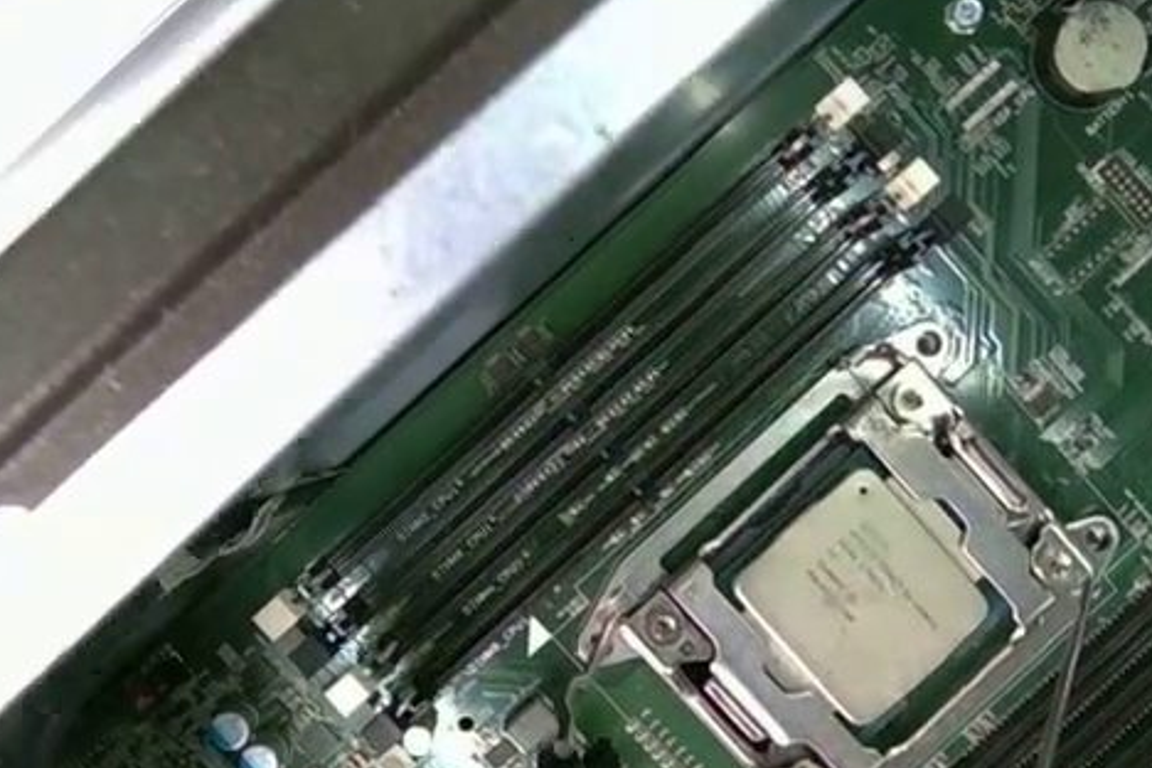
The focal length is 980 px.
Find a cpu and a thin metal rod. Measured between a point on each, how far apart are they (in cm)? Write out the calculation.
Cpu: pixel (880, 589), depth: about 19.9 cm
Thin metal rod: pixel (1052, 747), depth: about 19.9 cm
Offset in the image plane: about 4.8 cm
Depth offset = 19.9 - 19.9 = 0.0 cm
Total distance = sqrt(offset in the image plane^2 + depth offset^2) = sqrt(4.8^2 + 0.0^2) = 4.8 cm
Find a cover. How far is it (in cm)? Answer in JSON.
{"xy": [926, 436], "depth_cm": 20.0}
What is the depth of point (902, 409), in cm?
19.9
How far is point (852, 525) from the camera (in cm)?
19.8
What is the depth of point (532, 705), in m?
0.200
